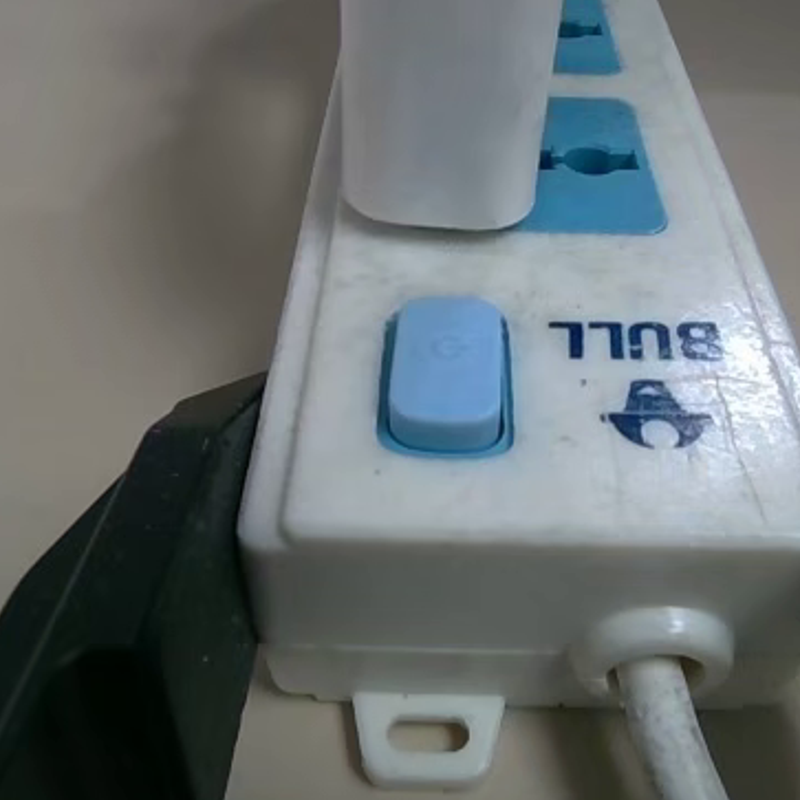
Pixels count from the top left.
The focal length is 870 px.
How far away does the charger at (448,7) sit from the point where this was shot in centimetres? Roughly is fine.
The camera's distance to the charger at (448,7) comes out to 8 cm.
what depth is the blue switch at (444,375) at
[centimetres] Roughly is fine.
The estimated depth of the blue switch at (444,375) from the camera is 8 cm.
